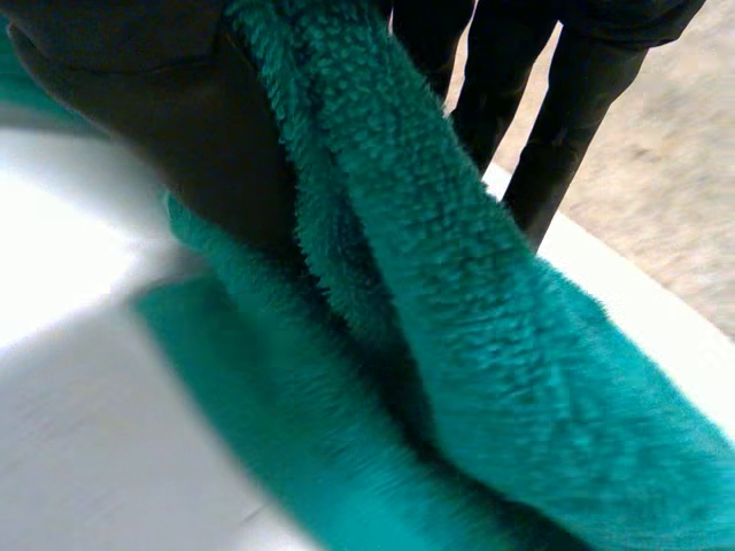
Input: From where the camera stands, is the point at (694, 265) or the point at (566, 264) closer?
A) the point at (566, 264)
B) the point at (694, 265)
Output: A
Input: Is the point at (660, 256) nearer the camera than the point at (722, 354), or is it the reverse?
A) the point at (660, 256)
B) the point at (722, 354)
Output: B
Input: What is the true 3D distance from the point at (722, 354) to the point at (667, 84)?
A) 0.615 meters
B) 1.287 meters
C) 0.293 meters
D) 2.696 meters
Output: C
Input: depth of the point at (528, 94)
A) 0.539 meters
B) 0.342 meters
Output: A
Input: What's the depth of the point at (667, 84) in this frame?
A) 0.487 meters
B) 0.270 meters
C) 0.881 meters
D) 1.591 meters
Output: A
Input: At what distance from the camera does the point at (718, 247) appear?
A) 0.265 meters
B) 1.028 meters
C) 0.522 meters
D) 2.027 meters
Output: C
